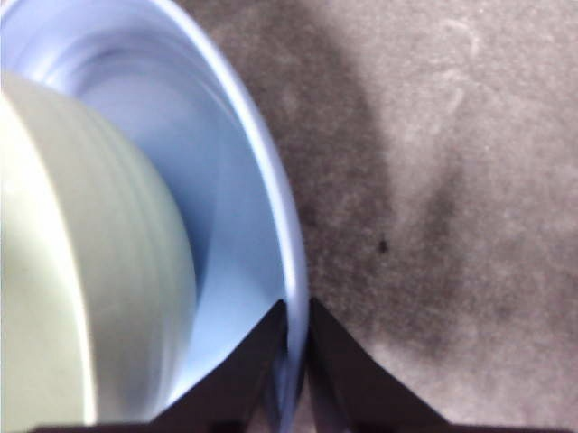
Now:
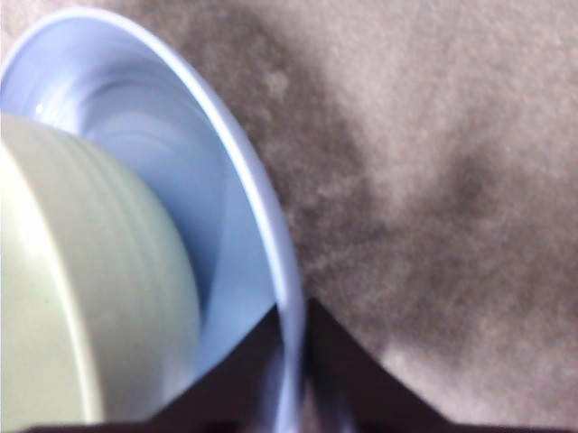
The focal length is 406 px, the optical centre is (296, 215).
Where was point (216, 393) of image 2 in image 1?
on the gripper
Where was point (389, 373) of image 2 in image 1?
on the gripper
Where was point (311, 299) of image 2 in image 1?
on the gripper
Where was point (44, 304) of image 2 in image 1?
out of view
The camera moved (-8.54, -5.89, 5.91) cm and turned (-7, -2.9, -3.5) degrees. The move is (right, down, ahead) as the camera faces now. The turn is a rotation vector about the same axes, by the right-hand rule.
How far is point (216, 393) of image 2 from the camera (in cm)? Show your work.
Match in image 1: it moves with the camera, so can't triangulate
Depth by eye ≈ 7.4 cm
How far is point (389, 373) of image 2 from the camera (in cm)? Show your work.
Match in image 1: it moves with the camera, so can't triangulate
Depth by eye ≈ 8.0 cm
